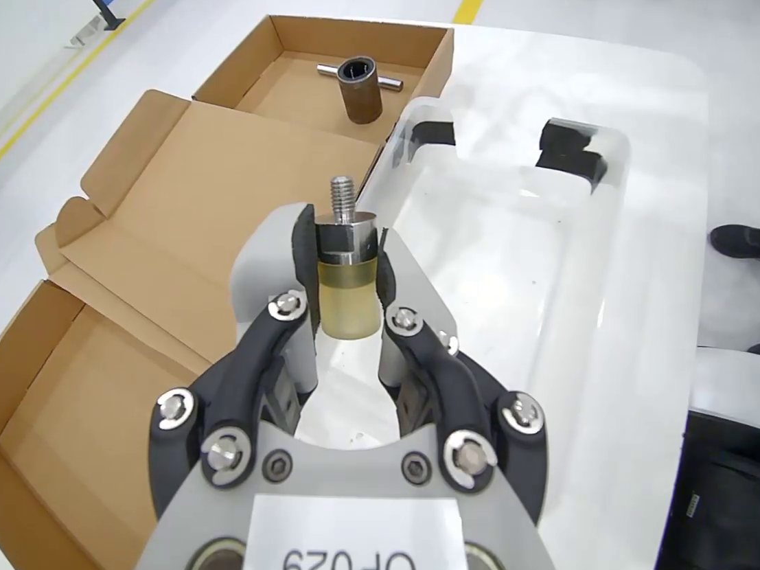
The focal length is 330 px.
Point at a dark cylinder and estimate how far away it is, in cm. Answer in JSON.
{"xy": [358, 73], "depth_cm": 44.0}
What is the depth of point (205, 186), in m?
0.40
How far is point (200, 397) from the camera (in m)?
0.08
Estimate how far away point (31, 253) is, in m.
1.50
